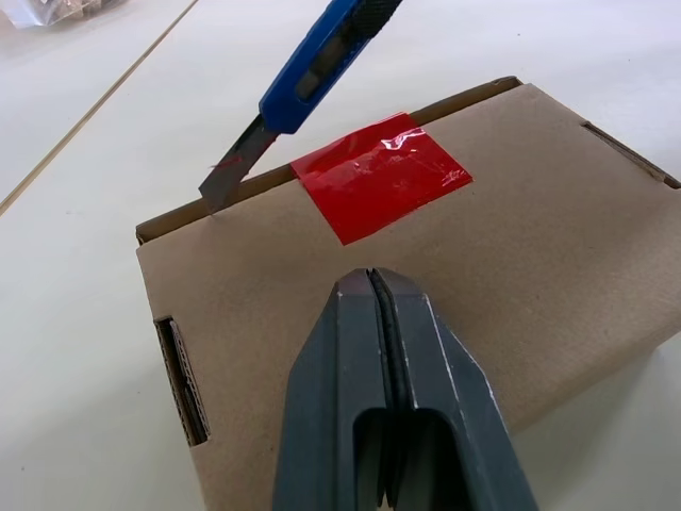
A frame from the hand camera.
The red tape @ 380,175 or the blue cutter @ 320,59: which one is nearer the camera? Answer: blue cutter
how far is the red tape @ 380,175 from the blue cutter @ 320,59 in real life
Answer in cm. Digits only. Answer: 3.8
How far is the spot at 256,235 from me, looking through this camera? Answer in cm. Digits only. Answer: 12.3
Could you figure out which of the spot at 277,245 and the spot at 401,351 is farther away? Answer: spot at 277,245
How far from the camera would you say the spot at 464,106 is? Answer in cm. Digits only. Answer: 14.8
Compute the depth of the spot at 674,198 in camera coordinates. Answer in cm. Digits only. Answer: 11.3
